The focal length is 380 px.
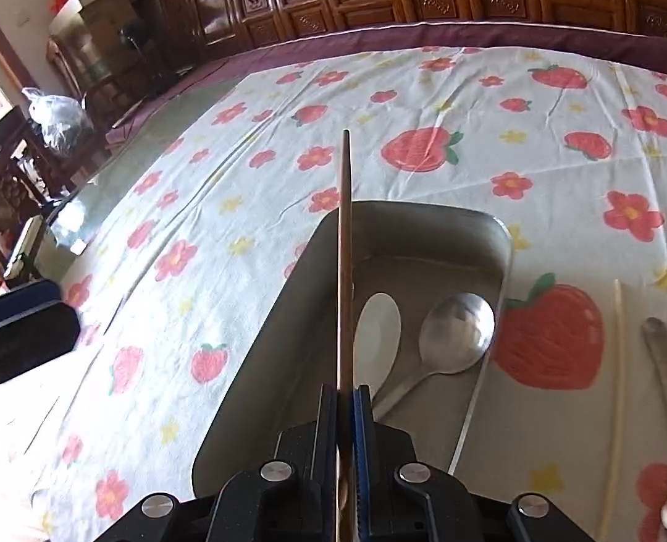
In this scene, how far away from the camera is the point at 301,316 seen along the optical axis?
24.0cm

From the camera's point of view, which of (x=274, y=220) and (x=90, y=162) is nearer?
(x=274, y=220)

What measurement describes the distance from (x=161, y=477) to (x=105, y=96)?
171.9 centimetres

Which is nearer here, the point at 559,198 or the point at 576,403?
the point at 576,403

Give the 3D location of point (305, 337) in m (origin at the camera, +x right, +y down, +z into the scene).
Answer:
(-0.018, 0.043, 0.245)

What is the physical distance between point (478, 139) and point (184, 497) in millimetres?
396

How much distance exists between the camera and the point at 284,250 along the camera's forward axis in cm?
32.7

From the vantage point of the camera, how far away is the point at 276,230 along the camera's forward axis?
0.348 m

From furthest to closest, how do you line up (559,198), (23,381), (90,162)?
(90,162) → (23,381) → (559,198)

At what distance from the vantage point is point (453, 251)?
0.805ft

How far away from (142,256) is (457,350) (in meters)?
0.364

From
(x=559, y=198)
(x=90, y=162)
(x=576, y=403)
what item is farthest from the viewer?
(x=90, y=162)

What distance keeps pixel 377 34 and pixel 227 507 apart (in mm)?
1215

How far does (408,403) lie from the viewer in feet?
0.680

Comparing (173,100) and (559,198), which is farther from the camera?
(173,100)

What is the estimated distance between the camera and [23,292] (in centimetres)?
12.2

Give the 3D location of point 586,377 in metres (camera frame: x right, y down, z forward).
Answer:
(0.147, 0.059, 0.179)

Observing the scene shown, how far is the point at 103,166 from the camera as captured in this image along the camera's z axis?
71.8 cm

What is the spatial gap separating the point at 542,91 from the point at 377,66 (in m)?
0.261

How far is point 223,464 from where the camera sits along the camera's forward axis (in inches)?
7.18

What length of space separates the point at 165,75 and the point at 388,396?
1875 mm

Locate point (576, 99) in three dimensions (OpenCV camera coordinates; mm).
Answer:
(280, -209, 346)

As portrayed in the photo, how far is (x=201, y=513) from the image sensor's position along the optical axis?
0.068m
